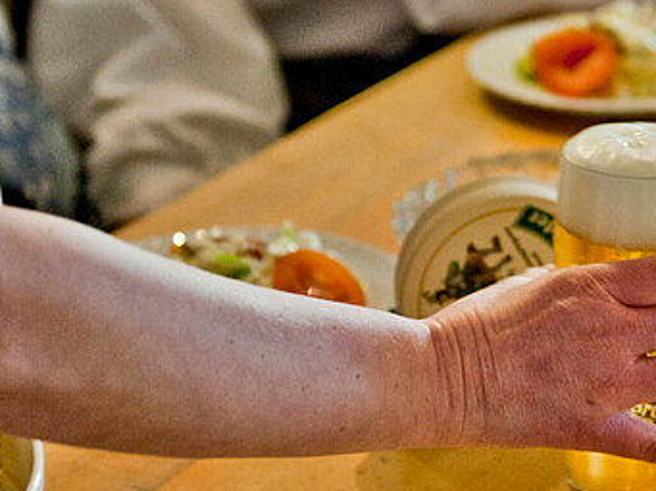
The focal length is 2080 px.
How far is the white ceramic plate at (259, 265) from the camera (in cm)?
170.8
